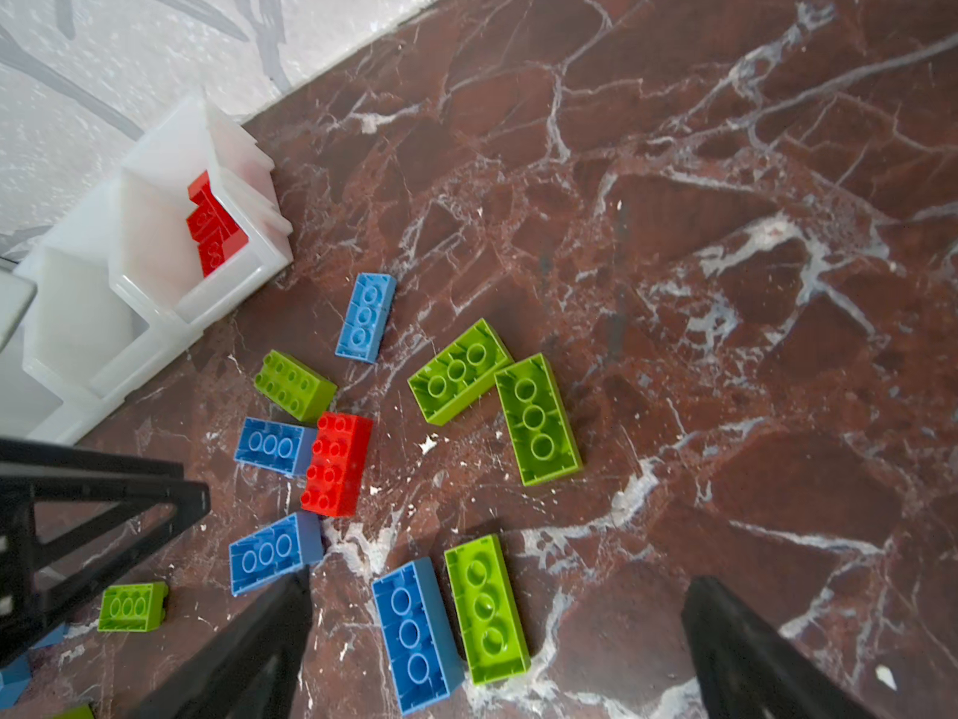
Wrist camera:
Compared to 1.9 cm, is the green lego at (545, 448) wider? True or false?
True.
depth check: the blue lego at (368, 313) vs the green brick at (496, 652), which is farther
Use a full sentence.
Of the pair the blue lego at (368, 313) and the green brick at (496, 652), the one farther out is the blue lego.
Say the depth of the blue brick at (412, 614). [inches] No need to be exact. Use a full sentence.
The camera sees the blue brick at (412, 614) at a depth of 9 in.
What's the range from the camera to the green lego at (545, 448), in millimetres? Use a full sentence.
In this image, the depth of the green lego at (545, 448) is roughly 230 mm.
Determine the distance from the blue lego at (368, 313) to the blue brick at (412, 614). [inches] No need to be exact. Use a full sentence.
distance from the blue lego at (368, 313) to the blue brick at (412, 614) is roughly 8 in
